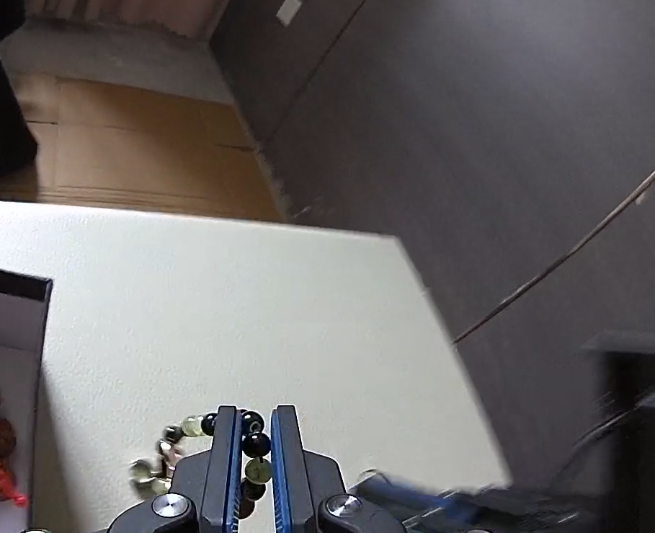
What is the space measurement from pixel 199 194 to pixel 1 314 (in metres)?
0.847

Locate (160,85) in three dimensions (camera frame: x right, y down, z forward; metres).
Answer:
(-0.462, -0.536, 1.145)

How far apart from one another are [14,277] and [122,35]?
1.433m

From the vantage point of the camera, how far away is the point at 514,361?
24.64 inches

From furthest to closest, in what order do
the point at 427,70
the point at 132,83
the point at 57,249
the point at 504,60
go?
the point at 132,83, the point at 427,70, the point at 504,60, the point at 57,249

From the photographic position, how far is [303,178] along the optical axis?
1031mm

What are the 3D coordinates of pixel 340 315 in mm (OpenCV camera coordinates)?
(9, 33, 296)

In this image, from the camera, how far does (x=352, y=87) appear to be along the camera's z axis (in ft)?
3.005

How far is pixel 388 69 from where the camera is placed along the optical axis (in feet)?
2.755

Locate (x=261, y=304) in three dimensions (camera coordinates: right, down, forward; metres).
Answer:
(-0.040, 0.022, 0.263)

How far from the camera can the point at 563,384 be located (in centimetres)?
55.9

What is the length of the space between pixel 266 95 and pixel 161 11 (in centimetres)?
53.6

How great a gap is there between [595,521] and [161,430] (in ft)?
0.591

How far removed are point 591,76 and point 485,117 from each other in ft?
0.667

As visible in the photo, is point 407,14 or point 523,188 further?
point 407,14

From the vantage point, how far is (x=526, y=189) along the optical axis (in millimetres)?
626

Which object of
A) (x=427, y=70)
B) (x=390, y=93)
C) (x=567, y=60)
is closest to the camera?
(x=567, y=60)

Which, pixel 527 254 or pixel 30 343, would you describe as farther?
pixel 527 254

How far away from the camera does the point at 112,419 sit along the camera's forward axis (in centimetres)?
16.9

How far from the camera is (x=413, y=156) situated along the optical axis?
0.793 meters

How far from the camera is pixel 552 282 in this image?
1.933 ft

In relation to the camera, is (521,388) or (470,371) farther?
(470,371)

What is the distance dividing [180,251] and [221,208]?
73.1cm
